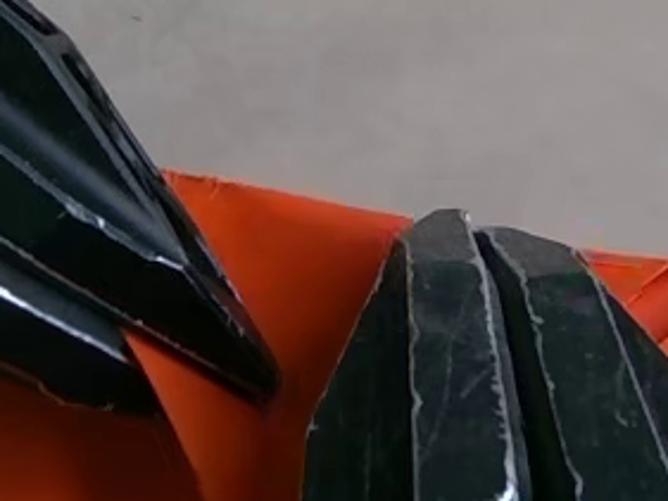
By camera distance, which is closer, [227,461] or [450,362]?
[450,362]

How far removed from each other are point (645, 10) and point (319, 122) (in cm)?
5.7

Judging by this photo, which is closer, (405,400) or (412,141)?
(405,400)

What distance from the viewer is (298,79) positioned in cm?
13.8

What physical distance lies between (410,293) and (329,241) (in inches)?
1.22

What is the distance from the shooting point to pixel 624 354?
70 millimetres

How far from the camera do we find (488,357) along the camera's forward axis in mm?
69

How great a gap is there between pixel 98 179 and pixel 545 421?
0.047 meters

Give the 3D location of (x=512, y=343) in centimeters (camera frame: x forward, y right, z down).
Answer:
(7.2, 1.4, 0.7)

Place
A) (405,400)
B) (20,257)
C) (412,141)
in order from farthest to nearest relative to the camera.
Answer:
(412,141) → (20,257) → (405,400)

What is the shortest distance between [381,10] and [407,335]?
3.40 inches

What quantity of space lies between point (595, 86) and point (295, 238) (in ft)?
0.181

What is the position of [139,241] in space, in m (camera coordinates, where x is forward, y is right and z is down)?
(0.089, -0.018, -0.001)

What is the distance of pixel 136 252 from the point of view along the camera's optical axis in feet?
0.292

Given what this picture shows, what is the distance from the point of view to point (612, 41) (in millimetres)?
140

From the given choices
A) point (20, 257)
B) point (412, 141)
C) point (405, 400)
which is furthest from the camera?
point (412, 141)

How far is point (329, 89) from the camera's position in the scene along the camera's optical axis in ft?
0.448

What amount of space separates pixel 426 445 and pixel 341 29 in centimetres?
9.4

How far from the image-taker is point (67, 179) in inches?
3.45

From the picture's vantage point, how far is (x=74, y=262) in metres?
0.089

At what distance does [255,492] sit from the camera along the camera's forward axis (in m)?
0.096

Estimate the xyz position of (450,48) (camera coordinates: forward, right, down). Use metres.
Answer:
(0.141, 0.018, -0.031)
